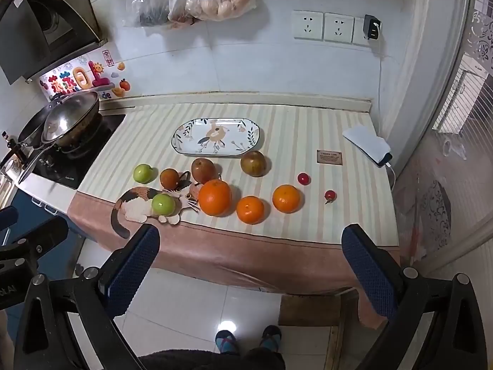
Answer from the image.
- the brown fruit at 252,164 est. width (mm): 64
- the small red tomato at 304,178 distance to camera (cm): 53.0
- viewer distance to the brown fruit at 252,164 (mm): 538
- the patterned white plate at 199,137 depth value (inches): 26.7
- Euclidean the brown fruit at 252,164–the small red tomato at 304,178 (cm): 13.2
